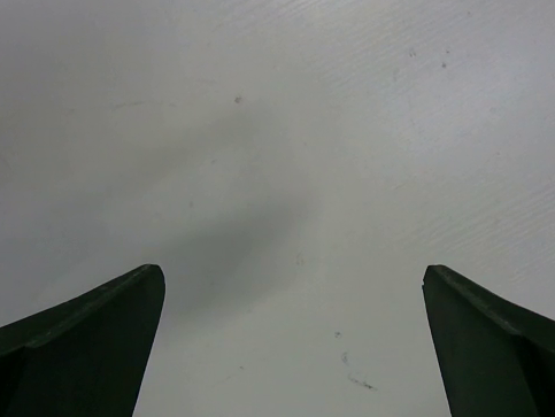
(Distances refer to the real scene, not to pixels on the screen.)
### Find the distance between the point at (x=485, y=409) and the point at (x=184, y=293).
6.8 inches

### Find the distance between the point at (x=208, y=112) and the point at (x=333, y=16).
2.7 inches

### Find the distance between the point at (x=307, y=416) and the point at (x=478, y=123).
8.4 inches

### Say the depth of the point at (x=208, y=112).
8.0 inches

### Which is farther away in this picture, the point at (x=485, y=409) or the point at (x=333, y=16)?
the point at (x=333, y=16)

### the depth at the point at (x=184, y=293)?
9.4 inches

### I want to know how far the point at (x=307, y=416) is from the camera.
11.6 inches

### How far off is the point at (x=163, y=233) from whoever took this picture?
8.8 inches

